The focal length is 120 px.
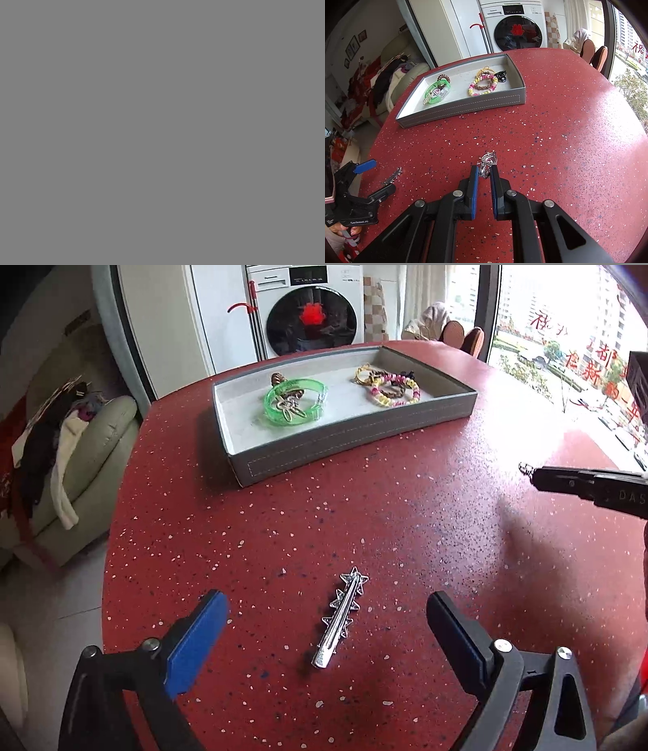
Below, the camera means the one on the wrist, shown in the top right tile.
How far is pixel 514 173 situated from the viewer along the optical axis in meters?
0.149

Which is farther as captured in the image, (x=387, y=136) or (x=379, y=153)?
(x=387, y=136)

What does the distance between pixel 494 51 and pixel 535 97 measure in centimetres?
118.0

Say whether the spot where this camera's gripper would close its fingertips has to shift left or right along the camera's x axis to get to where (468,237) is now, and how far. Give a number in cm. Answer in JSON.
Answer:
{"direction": "left", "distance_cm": 1.8}

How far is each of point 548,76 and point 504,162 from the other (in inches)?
9.67

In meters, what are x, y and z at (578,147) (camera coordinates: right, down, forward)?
(0.138, 0.014, 0.141)

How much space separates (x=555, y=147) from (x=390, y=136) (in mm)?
381

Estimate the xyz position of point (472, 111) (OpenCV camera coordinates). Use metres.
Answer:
(-0.020, -0.050, 0.231)

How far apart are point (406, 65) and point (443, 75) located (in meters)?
1.004

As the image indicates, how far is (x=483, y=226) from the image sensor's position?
0.119 m

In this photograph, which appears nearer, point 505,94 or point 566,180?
point 566,180

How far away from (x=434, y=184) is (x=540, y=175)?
149mm

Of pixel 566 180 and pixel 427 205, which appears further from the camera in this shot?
pixel 566 180

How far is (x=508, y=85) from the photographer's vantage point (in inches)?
10.05

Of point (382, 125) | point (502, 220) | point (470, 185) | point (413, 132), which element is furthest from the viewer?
point (382, 125)

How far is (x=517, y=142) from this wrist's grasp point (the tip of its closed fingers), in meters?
0.072

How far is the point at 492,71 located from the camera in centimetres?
32.0

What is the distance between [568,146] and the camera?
0.147 meters

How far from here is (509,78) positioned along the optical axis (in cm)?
27.3

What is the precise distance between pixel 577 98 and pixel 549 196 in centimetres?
20.0

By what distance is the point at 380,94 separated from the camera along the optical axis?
0.825 meters

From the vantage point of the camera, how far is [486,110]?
22.7 cm

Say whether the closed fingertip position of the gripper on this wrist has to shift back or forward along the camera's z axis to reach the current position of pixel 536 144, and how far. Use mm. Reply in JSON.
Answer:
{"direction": "forward", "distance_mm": 34}

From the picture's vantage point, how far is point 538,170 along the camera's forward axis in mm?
142

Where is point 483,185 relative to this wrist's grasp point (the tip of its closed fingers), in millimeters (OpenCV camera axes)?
(0, 23, 21)

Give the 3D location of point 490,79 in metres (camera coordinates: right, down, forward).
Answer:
(0.018, -0.133, 0.261)

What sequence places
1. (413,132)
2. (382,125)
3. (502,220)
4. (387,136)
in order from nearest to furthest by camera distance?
(502,220) < (413,132) < (387,136) < (382,125)
